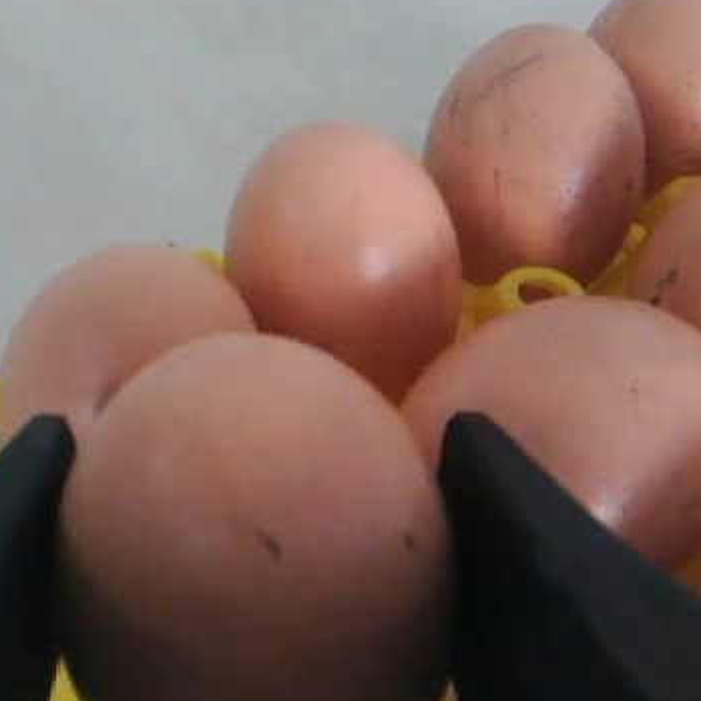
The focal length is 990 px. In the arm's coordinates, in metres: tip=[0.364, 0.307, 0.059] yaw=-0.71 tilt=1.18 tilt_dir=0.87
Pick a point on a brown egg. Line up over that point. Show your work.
Brown egg: pixel (260, 585)
Where the gripper would land: (261, 483)
Error right in the picture ≈ 0.000 m
Error up in the picture ≈ -0.024 m
Picture right, in the arm's axes = (cos(yaw), sin(yaw)) = (cos(-0.71), sin(-0.71)) = (0.758, -0.652)
Picture up, in the arm's axes = (-sin(yaw), cos(yaw)) = (0.652, 0.758)
Move = error right · picture right + error up · picture up = 0.000 · (0.758, -0.652) + (-0.024) · (0.652, 0.758) = (-0.016, -0.018) m
Target = tip + move = (0.364, 0.307) + (-0.016, -0.018) = (0.348, 0.289) m
Length of the move = √((-0.016)² + (-0.018)²) = 0.024 m
Lined up to begin with (within 0.02 m)? 0.024 ≥ 0.02, so no
